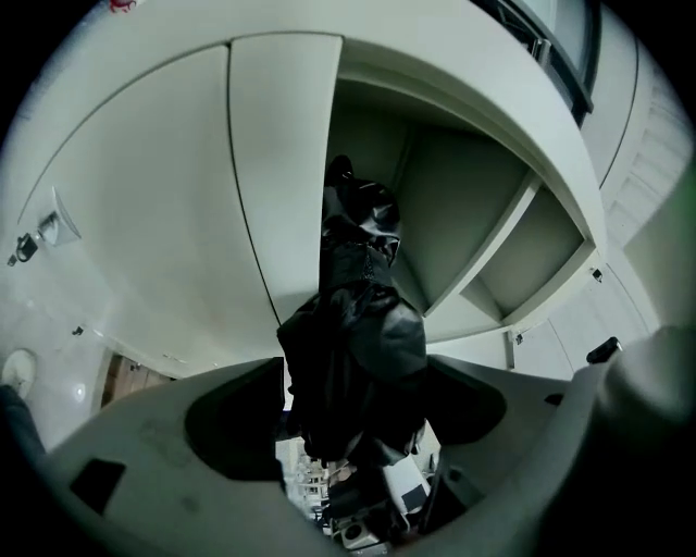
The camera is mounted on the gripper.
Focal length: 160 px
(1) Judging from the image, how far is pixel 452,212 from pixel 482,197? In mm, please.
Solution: Just about 56 millimeters.
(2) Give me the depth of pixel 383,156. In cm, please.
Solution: Approximately 35.5 centimeters.
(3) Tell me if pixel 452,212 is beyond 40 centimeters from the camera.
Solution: No
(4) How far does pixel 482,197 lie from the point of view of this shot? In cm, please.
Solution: Close to 15.8 centimeters.
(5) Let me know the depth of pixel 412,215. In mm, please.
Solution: That's 326 millimeters.
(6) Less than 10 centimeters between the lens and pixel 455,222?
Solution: No
